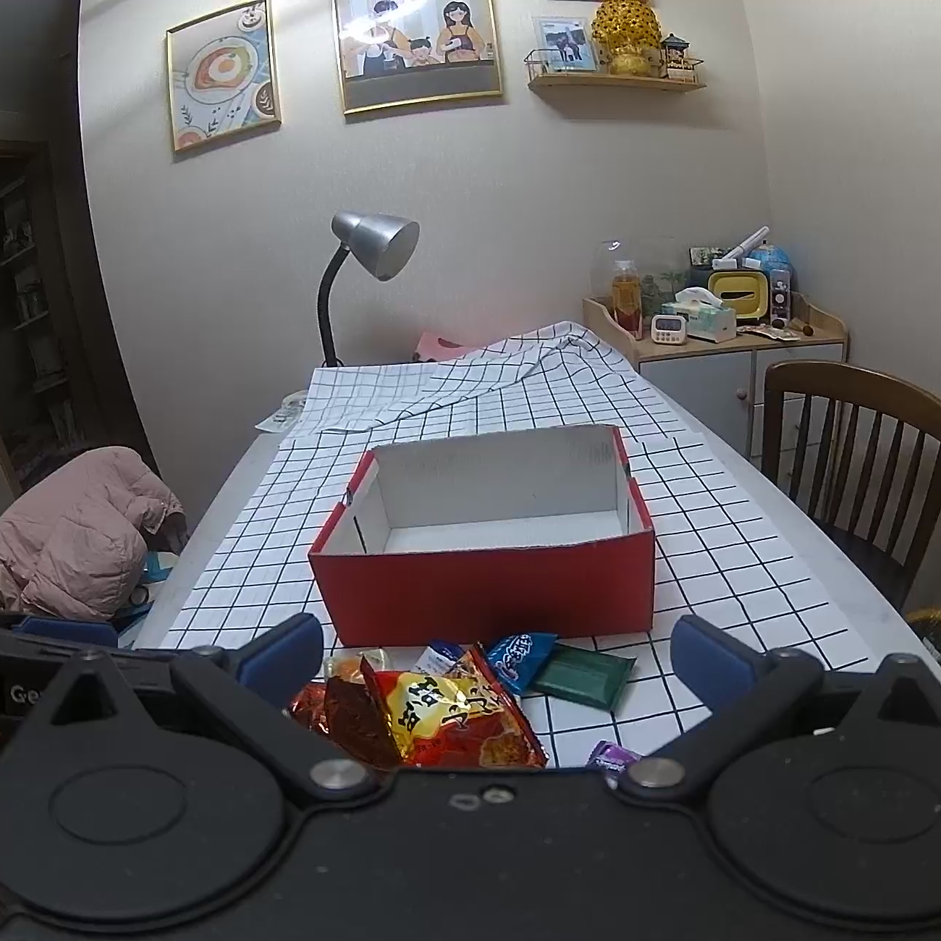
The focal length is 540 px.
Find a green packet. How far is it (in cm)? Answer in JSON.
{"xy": [589, 677], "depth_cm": 40.4}
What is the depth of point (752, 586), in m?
0.479
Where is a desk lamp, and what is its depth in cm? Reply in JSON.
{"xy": [384, 243], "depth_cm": 94.1}
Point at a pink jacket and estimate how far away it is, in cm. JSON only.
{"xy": [66, 550], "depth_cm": 87.3}
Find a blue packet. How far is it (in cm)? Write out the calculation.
Location: (517, 658)
Endpoints: (501, 640), (540, 667)
Span in the image = sqrt((540 - 501)**2 + (667 - 640)**2) = 47 px
True span ~ 3.8 cm
Distance from the camera = focal length * true span / span in the image = 540 * 3.8 / 47 = 43.7 cm
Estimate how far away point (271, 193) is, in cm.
109.3
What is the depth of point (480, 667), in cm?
35.9
